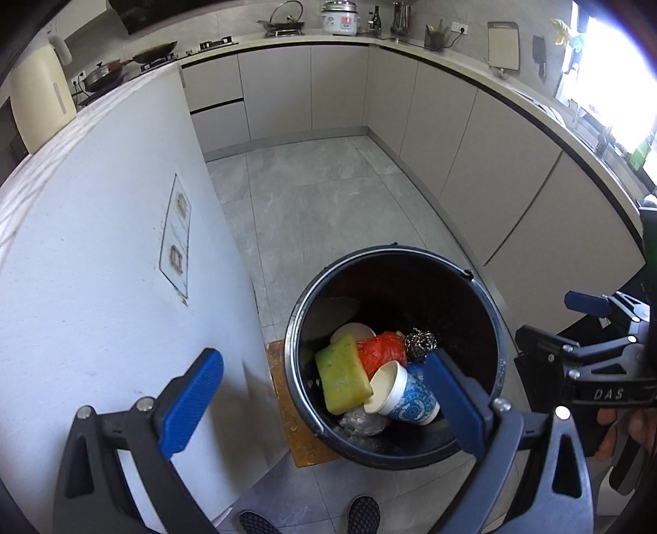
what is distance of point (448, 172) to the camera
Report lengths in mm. Around 1016 mm.
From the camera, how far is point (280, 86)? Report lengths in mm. About 1193 mm from the camera.
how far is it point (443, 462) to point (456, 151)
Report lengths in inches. Best guess: 50.6 in.
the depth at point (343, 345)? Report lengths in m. About 0.336 m.
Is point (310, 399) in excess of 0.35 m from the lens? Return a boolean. False
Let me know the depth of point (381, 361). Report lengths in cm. I'd estimate 31.5 cm.
